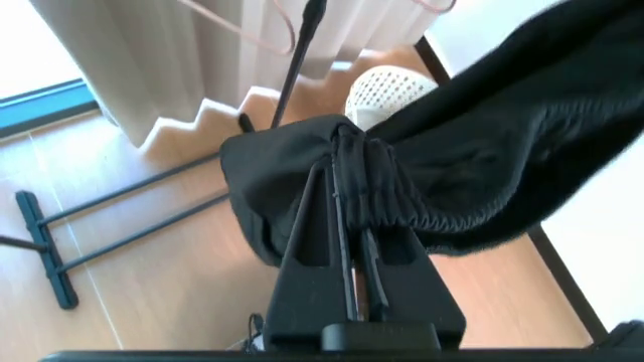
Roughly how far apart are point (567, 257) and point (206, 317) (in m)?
1.50

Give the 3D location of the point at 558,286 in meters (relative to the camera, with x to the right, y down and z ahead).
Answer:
(1.108, 0.496, 1.515)

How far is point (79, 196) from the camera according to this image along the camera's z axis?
1109mm

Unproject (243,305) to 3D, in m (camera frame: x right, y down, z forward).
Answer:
(-0.271, 0.443, 1.159)

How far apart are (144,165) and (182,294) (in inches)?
18.90

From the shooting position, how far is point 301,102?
56.88 inches

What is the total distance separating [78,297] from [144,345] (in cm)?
25.7

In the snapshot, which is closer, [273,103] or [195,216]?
[195,216]

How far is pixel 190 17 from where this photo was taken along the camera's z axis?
0.85 metres

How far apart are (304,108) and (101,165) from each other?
31.60 inches

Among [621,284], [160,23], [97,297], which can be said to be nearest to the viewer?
[160,23]

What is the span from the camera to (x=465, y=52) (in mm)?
1477

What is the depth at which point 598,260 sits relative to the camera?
1.32m

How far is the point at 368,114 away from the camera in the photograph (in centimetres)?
147.3

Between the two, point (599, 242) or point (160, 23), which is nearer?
point (160, 23)

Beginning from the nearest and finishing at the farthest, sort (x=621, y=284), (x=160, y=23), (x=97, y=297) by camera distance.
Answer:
(x=160, y=23), (x=97, y=297), (x=621, y=284)

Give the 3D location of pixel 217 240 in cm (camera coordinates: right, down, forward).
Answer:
(-37.0, 22.2, 119.4)

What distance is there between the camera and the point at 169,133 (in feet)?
4.10

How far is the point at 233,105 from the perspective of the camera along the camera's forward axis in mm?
1282

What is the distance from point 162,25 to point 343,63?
3.072 ft

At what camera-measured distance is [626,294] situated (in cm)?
127.9

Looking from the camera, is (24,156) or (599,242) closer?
(24,156)

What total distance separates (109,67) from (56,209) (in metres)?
0.58
